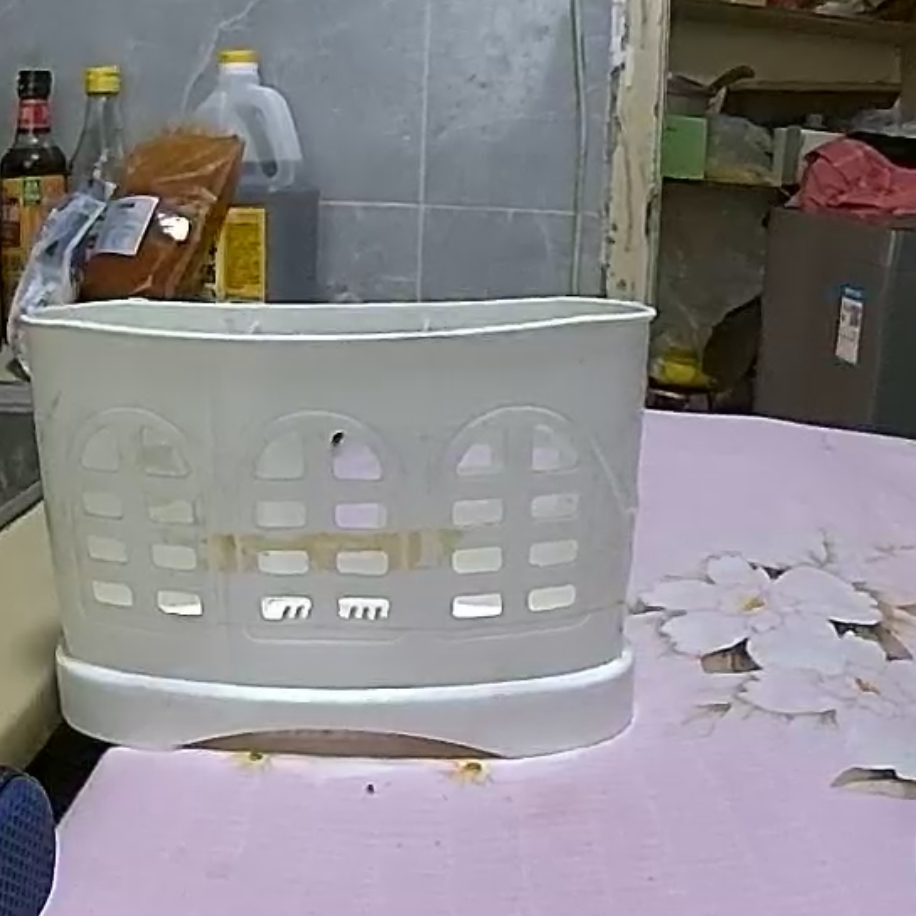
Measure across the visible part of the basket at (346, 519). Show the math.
Actual size ~ 17.6 cm
Edges: (51, 530), (632, 526)
Size in the image = sqrt((632 - 51)**2 + (530 - 526)**2) = 581 px
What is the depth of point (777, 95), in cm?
199.7
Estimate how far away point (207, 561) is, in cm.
28.7
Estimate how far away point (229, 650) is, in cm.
29.5
